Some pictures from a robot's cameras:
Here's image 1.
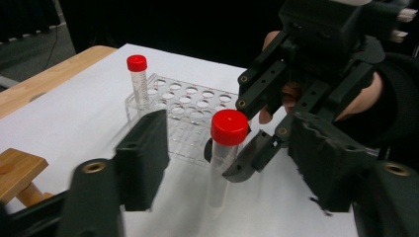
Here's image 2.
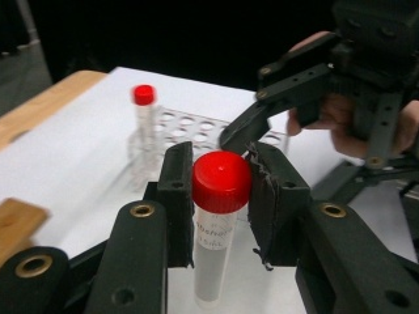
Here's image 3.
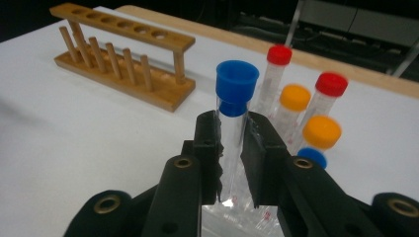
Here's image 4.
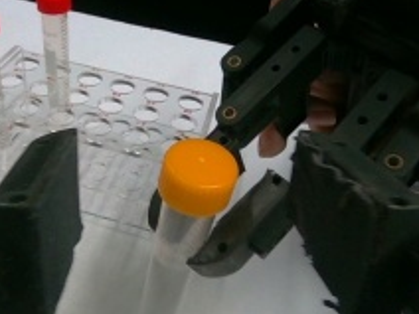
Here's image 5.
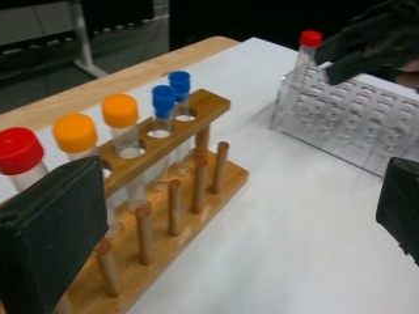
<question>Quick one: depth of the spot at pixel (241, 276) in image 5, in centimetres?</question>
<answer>Approximately 22.4cm.</answer>
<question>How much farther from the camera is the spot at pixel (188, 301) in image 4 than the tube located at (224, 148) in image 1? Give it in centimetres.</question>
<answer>13.1cm.</answer>
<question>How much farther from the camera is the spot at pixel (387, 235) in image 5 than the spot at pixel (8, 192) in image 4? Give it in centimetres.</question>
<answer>19.1cm.</answer>
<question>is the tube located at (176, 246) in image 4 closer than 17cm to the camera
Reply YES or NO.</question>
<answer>YES.</answer>
